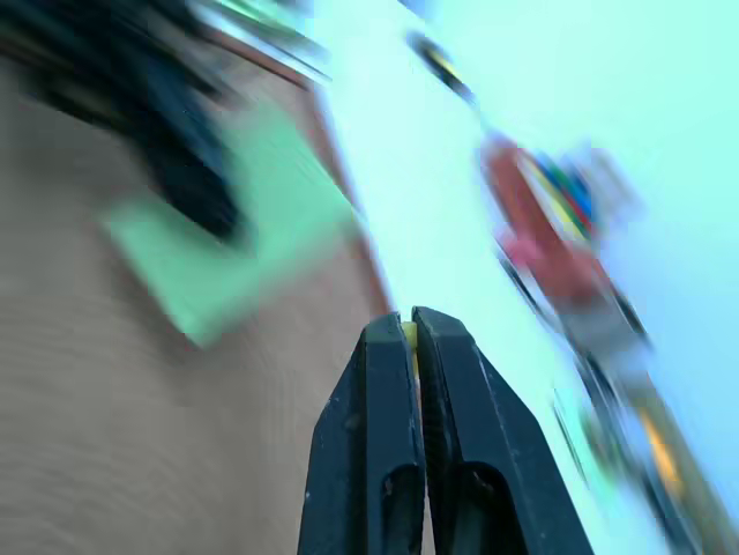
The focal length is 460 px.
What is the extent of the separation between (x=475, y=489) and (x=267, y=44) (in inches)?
15.52

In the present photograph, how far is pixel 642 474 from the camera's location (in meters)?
0.481

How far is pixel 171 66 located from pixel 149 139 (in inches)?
1.01

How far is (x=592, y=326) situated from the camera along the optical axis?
53.7 centimetres

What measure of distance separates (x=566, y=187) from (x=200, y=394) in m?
0.662

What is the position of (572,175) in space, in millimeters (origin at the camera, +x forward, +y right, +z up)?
(741, 342, 170)

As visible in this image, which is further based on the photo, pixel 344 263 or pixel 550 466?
pixel 344 263

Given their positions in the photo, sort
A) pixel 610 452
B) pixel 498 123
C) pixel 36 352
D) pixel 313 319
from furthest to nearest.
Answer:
1. pixel 498 123
2. pixel 610 452
3. pixel 313 319
4. pixel 36 352

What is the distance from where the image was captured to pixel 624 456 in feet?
1.571

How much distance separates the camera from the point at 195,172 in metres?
0.153

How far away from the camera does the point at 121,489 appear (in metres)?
0.148

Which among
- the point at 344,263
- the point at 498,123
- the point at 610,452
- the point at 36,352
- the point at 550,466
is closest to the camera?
the point at 550,466

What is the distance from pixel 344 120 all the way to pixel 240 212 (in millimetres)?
277

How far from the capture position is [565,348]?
1.746ft

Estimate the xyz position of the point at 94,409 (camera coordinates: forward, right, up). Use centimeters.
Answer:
(15.4, -9.2, -4.5)

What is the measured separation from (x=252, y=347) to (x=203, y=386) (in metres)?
0.032

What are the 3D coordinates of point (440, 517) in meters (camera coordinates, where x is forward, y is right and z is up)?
(0.067, 0.011, -0.035)

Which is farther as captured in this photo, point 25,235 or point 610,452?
point 610,452

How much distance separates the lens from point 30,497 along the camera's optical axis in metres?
0.131

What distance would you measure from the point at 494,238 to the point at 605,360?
0.191m

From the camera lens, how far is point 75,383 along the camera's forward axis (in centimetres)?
15.4

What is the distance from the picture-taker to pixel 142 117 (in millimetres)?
150

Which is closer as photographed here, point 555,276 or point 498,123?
point 555,276
